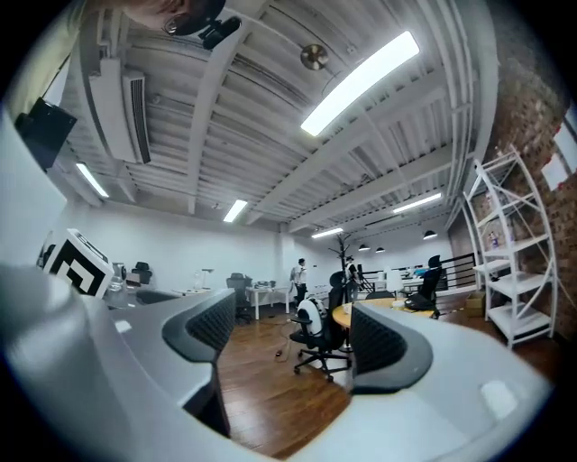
**Question:** Farther one, the point at (322, 244) or the point at (195, 289)?
**Answer:** My answer is the point at (322, 244).

**Question:** Work out how much farther the point at (266, 318) lies from the camera than the point at (289, 180) does.
**Answer:** 0.41 m behind.

**Question:** How far does the camera sit from the point at (255, 130)?
**Answer:** Looks like 1.59 m.

**Question:** what is distance of the point at (367, 239) to the camera
**Answer:** 4.64 m from the camera.

**Question:** How far away from the viewer does the point at (370, 233) sit?
**Answer:** Approximately 4.61 m.

